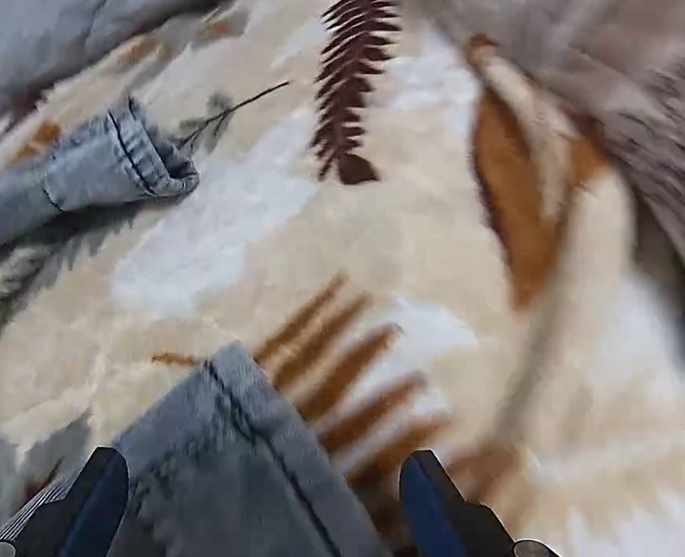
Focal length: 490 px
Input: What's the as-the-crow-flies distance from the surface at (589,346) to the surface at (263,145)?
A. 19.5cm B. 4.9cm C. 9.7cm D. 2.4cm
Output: A
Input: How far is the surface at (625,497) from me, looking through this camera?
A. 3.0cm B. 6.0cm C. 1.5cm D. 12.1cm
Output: D
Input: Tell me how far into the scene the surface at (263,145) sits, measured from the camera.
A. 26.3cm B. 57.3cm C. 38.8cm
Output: A
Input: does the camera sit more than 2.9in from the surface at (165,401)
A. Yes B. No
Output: A
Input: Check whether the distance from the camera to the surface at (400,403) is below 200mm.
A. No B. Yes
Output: B
